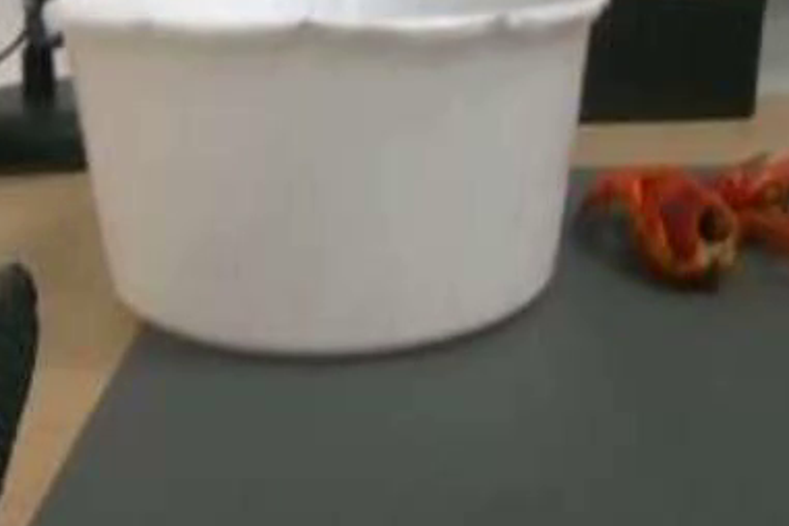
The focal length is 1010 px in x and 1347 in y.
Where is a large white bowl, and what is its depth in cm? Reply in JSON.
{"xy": [334, 150], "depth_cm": 31.3}
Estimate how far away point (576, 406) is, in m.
0.304
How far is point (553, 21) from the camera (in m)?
0.334
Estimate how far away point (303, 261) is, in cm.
32.5
